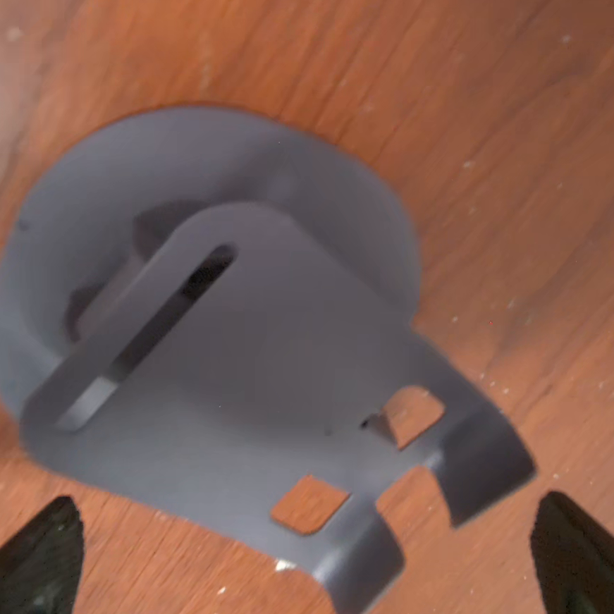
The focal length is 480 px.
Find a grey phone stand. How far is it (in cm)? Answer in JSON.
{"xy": [149, 283], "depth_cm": 7.5}
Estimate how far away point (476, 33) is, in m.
0.09
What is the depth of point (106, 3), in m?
0.07
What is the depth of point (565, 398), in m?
0.14
